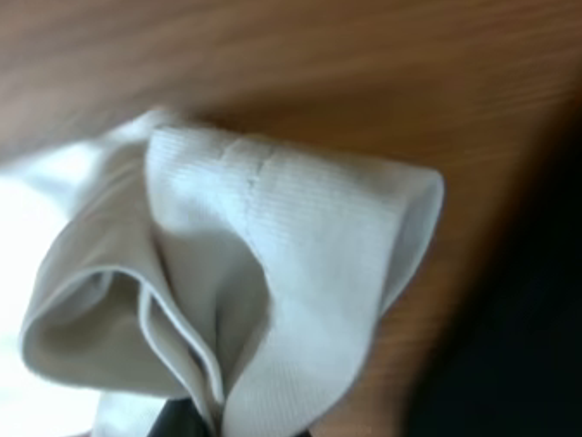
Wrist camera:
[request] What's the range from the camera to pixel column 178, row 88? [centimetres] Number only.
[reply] 20.8
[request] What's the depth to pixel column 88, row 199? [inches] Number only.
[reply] 8.7
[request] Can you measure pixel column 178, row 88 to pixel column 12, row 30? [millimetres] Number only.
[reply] 81
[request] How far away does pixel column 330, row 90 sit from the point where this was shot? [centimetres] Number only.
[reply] 19.4
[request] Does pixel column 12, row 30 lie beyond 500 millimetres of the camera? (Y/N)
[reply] N.
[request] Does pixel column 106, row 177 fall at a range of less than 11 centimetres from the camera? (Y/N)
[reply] N.
